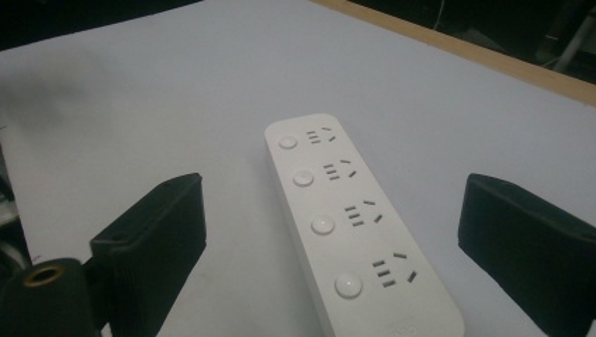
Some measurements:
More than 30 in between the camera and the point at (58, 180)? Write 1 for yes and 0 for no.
0
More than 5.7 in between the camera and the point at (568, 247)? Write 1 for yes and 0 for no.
0
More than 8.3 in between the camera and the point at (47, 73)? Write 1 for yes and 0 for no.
1
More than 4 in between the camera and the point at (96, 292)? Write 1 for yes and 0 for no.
0
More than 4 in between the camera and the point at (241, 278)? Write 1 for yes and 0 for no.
1
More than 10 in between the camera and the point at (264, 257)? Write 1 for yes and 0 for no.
0
